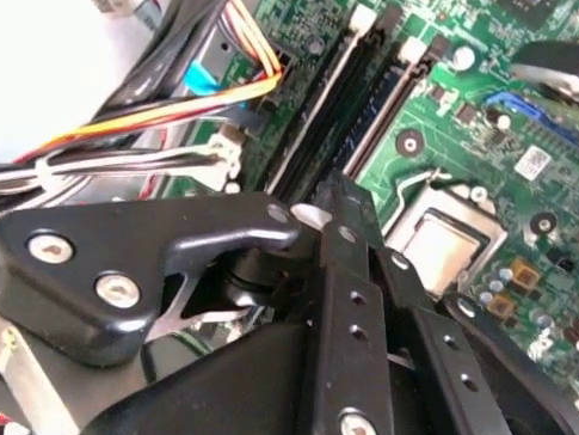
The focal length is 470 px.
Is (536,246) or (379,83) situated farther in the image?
(536,246)

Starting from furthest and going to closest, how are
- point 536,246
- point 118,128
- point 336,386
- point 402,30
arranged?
point 536,246
point 402,30
point 118,128
point 336,386

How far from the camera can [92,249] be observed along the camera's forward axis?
0.262 feet

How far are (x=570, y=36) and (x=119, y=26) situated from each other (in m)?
0.18

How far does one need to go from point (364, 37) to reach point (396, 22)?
12 mm

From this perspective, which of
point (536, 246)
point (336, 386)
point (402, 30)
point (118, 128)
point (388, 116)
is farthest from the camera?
point (536, 246)

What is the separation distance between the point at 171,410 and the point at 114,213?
42 millimetres

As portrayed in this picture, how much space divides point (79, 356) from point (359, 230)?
0.270ft

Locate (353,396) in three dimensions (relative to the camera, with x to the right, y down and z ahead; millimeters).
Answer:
(10, 27, 70)

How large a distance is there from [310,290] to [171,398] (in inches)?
1.64

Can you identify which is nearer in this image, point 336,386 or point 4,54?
point 336,386

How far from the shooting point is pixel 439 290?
22.2 centimetres

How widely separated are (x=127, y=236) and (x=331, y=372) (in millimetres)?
44

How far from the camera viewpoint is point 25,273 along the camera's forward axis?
7.0 centimetres

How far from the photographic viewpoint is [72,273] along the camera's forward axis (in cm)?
7.4

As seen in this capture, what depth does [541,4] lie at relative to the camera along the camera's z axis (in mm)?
178

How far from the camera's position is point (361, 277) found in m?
0.11

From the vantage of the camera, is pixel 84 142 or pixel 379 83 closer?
pixel 84 142

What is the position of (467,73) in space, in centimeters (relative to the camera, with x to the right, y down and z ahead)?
(7.1, -5.8, 18.9)

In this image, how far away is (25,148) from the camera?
0.725 feet

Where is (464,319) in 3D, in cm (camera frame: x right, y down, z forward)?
(4.4, 2.6, 11.6)

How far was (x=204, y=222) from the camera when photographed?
4.00 inches

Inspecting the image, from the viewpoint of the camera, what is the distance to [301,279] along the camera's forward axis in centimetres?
11.7
